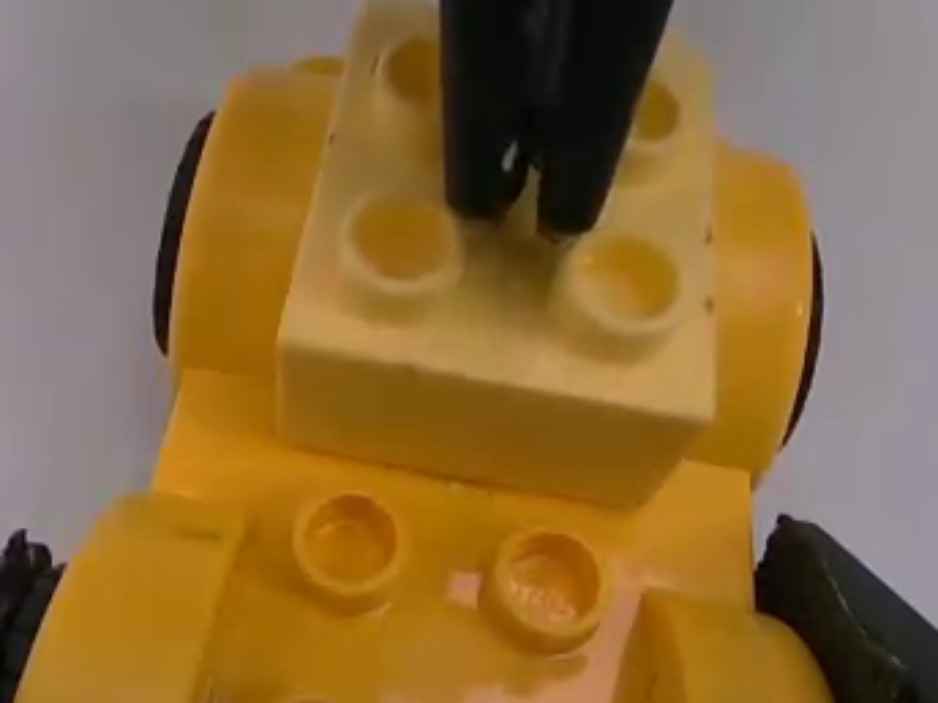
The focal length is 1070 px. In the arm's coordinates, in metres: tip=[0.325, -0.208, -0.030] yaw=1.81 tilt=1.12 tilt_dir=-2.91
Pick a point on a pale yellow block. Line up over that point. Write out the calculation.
Pale yellow block: pixel (497, 399)
Spot straight below the gripper: (364, 603)
Error right in the image: about 0.010 m
Error up in the image: about 0.008 m
Image right, in the arm's axes = (cos(yaw), sin(yaw)) = (cos(1.81), sin(1.81)) = (-0.237, 0.972)
Image up, in the arm's axes = (-sin(yaw), cos(yaw)) = (-0.972, -0.237)
Move = error right * image right + error up * image up = 0.010 * (-0.237, 0.972) + 0.008 * (-0.972, -0.237) = (-0.010, 0.008) m
Goal = tip + move = (0.325, -0.208) + (-0.010, 0.008) = (0.315, -0.200) m
Distance to move = sqrt((-0.010)^2 + 0.008^2) = 0.013 m
Lined up to begin with (within 0.02 m)? 0.013 < 0.02, so yes
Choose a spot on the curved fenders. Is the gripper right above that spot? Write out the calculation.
Curved fenders: pixel (121, 658)
Spot straight below the gripper: (364, 603)
Error right in the image: about -0.016 m
Error up in the image: about -0.011 m
Image right, in the arm's axes = (cos(yaw), sin(yaw)) = (cos(1.81), sin(1.81)) = (-0.237, 0.972)
Image up, in the arm's axes = (-sin(yaw), cos(yaw)) = (-0.972, -0.237)
Move = error right * image right + error up * image up = -0.016 * (-0.237, 0.972) + (-0.011) * (-0.972, -0.237) = (0.014, -0.013) m
Goal = tip + move = (0.325, -0.208) + (0.014, -0.013) = (0.339, -0.221) m
Distance to move = sqrt(0.014^2 + (-0.013)^2) = 0.019 m
Lined up (within 0.02 m)? 0.019 < 0.02, so yes
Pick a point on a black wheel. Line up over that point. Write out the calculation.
Black wheel: pixel (170, 268)
Spot straight below the gripper: (364, 603)
Error right in the image: about -0.018 m
Error up in the image: about 0.027 m
Image right, in the arm's axes = (cos(yaw), sin(yaw)) = (cos(1.81), sin(1.81)) = (-0.237, 0.972)
Image up, in the arm's axes = (-sin(yaw), cos(yaw)) = (-0.972, -0.237)
Move = error right * image right + error up * image up = -0.018 * (-0.237, 0.972) + 0.027 * (-0.972, -0.237) = (-0.022, -0.024) m
Goal = tip + move = (0.325, -0.208) + (-0.022, -0.024) = (0.303, -0.232) m
Distance to move = sqrt((-0.022)^2 + (-0.024)^2) = 0.033 m
Lined up to begin with (within 0.02 m)? 0.033 >= 0.02, so no
